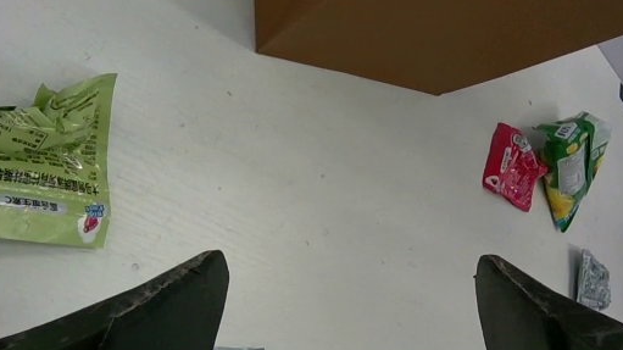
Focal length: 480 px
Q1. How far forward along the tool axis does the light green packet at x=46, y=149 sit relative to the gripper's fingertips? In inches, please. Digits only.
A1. 3.7

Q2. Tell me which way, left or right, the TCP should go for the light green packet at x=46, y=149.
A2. left

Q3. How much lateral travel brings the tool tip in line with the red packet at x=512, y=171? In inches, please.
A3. right by 6.7

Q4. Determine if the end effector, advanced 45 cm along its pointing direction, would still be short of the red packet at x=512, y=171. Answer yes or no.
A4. no

